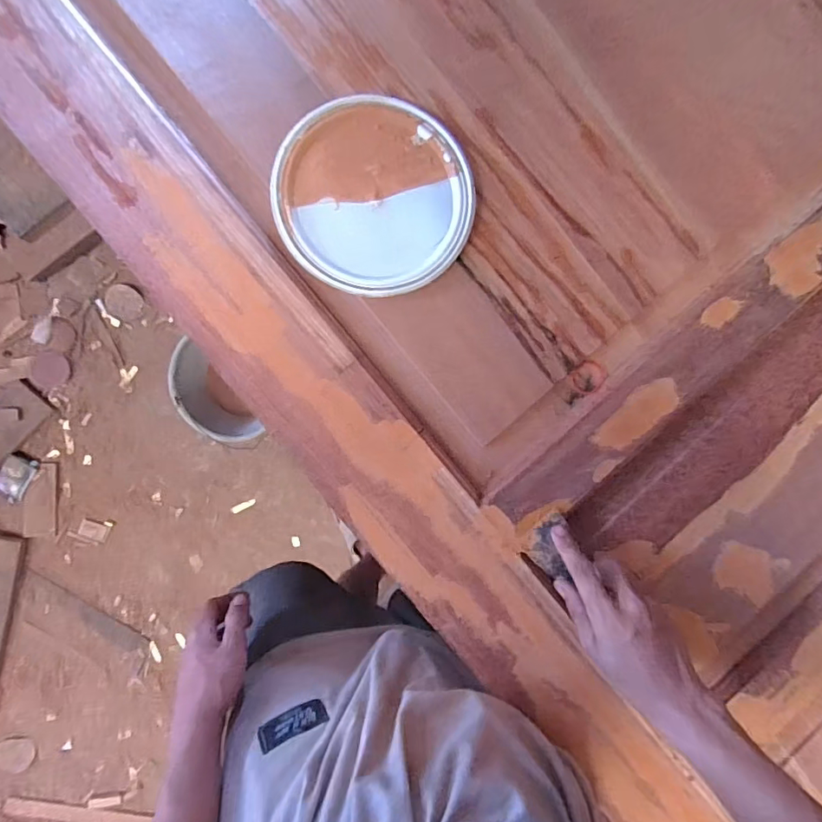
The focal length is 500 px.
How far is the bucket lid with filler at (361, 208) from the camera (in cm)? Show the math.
Edge pixels: (269, 195), (476, 195)
Physical size ≈ 18.7 cm
Size in pixels = 476 - 269 = 207 px
Depth = focal length · physical size / size in pixels = 500 · 18.7 / 207 = 45.2 cm
